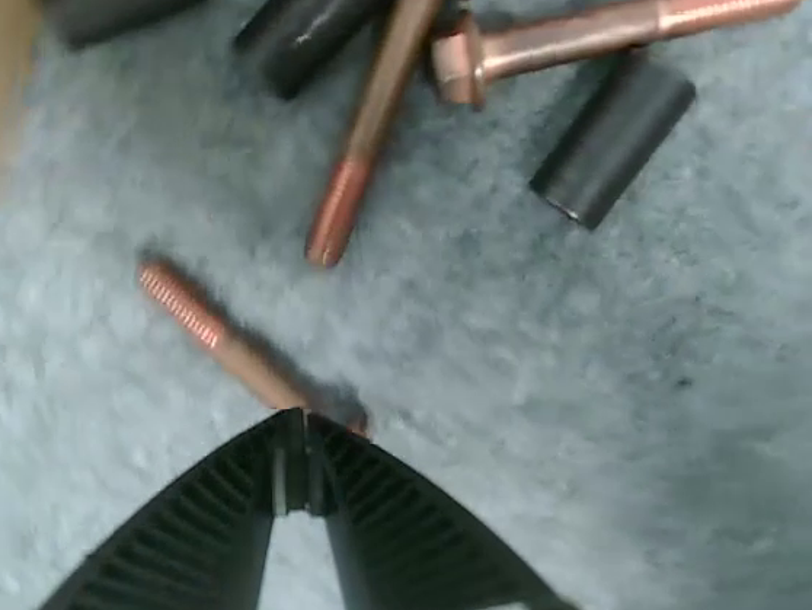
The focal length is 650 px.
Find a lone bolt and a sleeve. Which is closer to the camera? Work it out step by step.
Lone bolt: pixel (220, 347), depth ≈ 16.8 cm
Sleeve: pixel (614, 139), depth ≈ 13.6 cm
Comparison: 13.6 < 16.8
Closer: sleeve
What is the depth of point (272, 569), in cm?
19.7
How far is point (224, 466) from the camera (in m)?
0.114
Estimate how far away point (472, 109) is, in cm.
15.3
